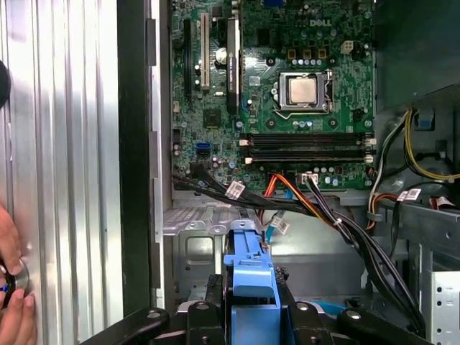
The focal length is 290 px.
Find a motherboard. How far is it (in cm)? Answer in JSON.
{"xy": [274, 75], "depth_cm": 34.1}
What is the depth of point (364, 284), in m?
0.304
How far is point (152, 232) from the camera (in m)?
0.192
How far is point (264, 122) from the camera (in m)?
0.342
